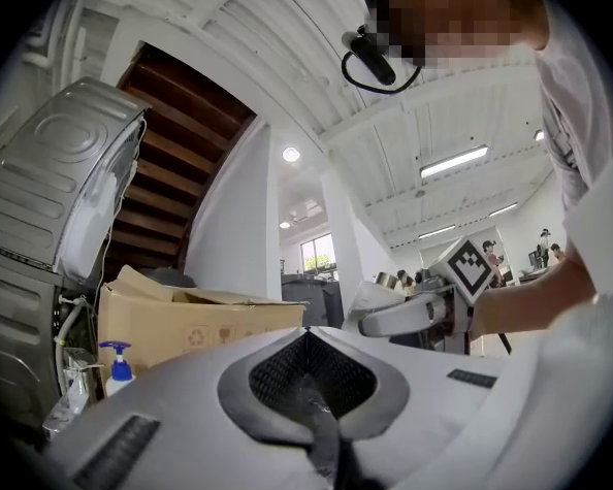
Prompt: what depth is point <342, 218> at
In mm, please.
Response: About 1581 mm.

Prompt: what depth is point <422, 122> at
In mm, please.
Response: About 1402 mm.

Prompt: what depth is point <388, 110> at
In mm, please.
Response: About 1215 mm.

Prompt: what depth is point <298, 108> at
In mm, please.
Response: About 1346 mm.

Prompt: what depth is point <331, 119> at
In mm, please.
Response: About 1487 mm.

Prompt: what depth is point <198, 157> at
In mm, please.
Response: About 1284 mm.

